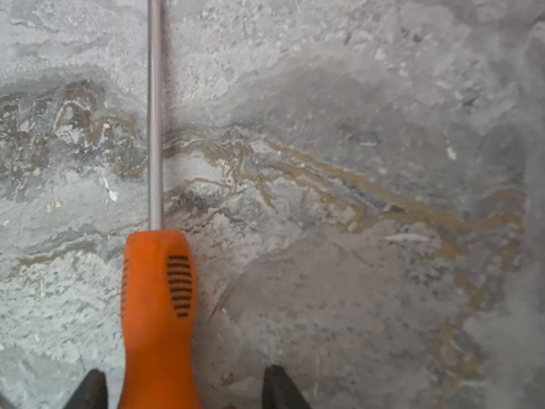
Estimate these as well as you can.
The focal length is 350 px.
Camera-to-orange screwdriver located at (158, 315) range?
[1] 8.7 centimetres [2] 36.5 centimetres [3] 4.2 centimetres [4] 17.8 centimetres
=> [1]
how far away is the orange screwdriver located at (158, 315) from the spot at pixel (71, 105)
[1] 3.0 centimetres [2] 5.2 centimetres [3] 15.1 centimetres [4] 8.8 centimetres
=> [4]
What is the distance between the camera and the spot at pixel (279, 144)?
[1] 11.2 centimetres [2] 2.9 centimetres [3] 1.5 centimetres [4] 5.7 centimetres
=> [1]
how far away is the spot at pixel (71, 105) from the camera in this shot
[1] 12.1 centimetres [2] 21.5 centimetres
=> [1]
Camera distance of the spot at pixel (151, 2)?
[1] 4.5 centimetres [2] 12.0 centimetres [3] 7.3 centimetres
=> [2]
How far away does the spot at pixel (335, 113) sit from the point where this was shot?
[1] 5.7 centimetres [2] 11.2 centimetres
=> [2]
